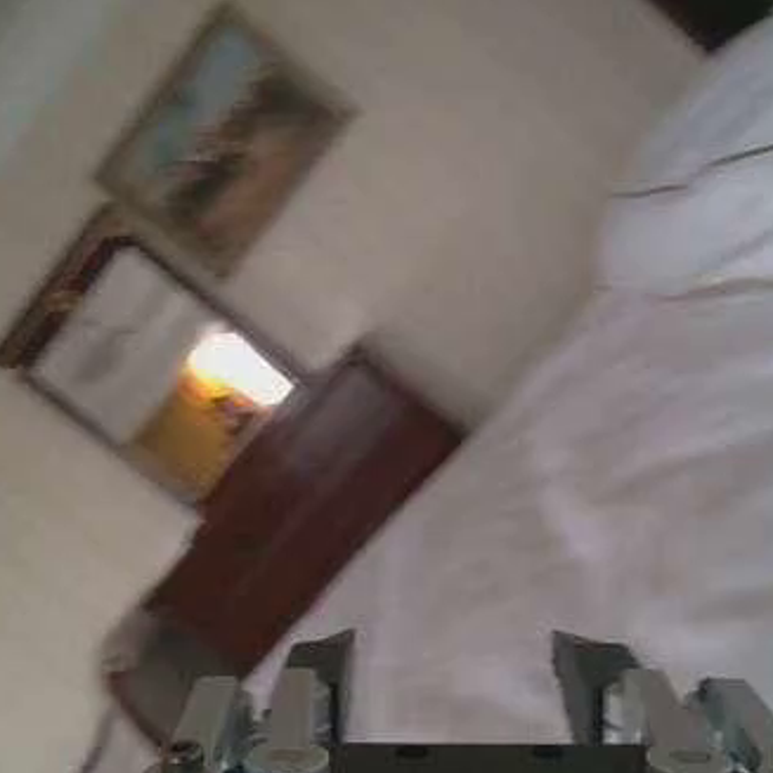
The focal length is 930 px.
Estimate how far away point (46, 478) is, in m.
3.587
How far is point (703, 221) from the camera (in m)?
0.934
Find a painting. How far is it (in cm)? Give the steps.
Position in the image: (221, 147)
Edges: (156, 226), (289, 56)
Apparent size = sqrt((289 - 156)^2 + (226 - 56)^2) = 216 px
Real size: about 78.3 cm
Depth = focal length * real size / apparent size = 930 * 78.3 / 216 = 337.1 cm
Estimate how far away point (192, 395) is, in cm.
350.6
